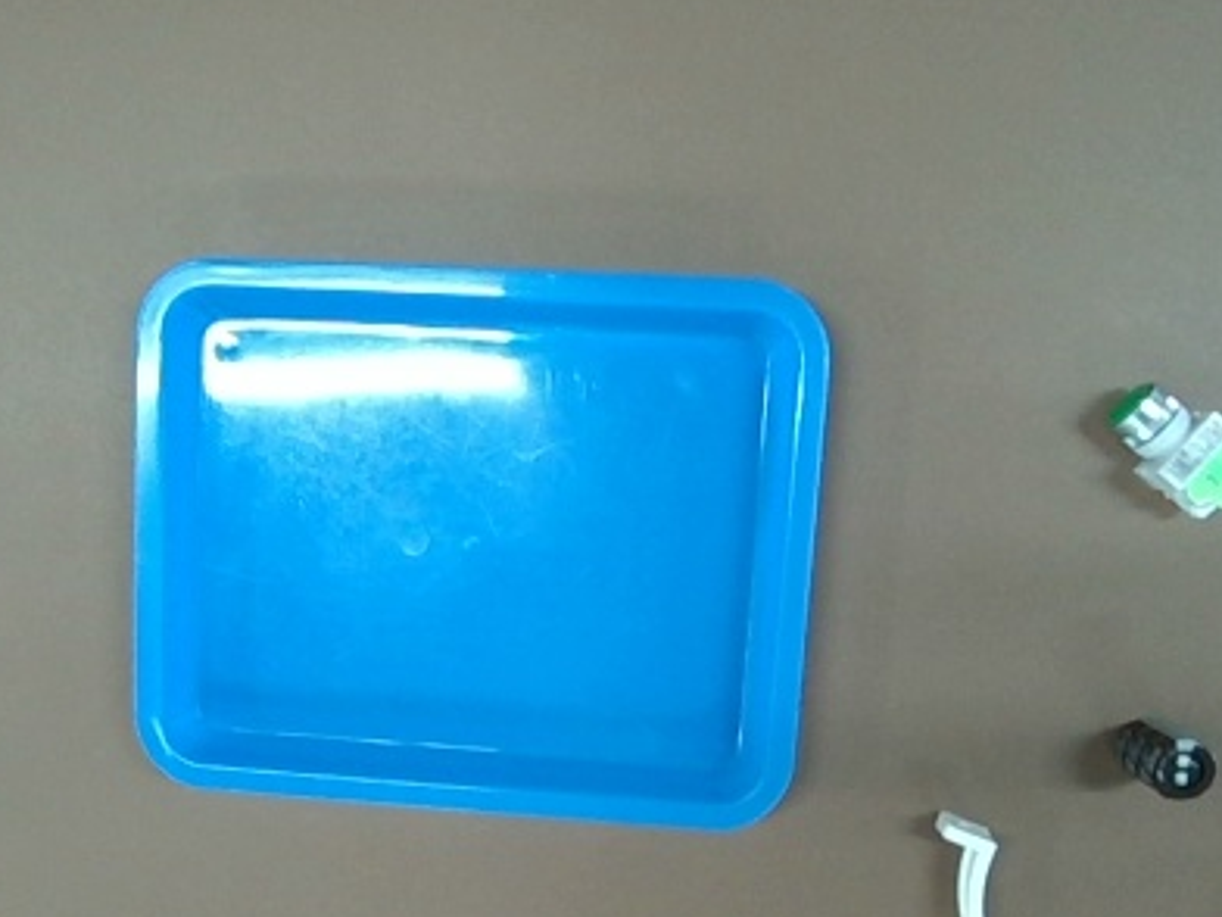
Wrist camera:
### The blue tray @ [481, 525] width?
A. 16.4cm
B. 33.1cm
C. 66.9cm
B. 33.1cm

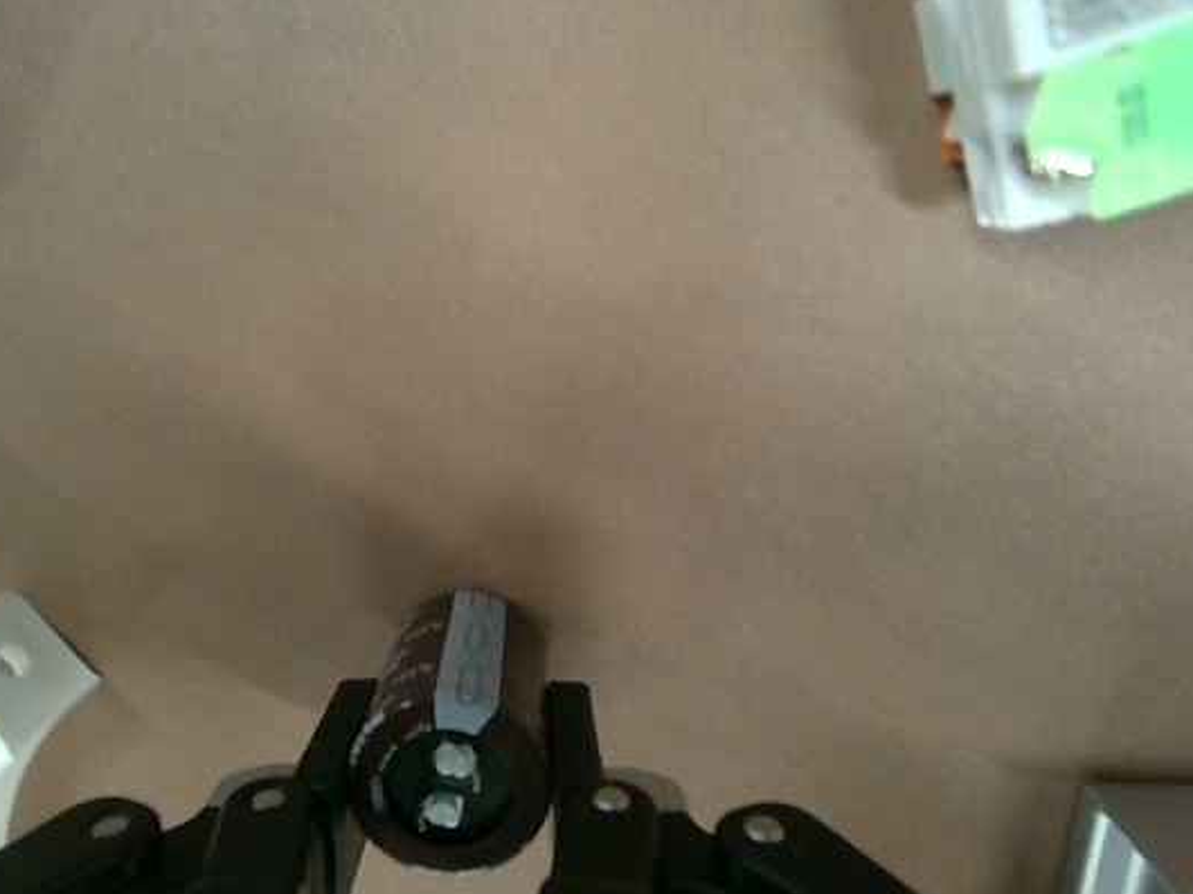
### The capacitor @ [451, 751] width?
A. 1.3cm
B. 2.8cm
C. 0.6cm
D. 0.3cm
B. 2.8cm

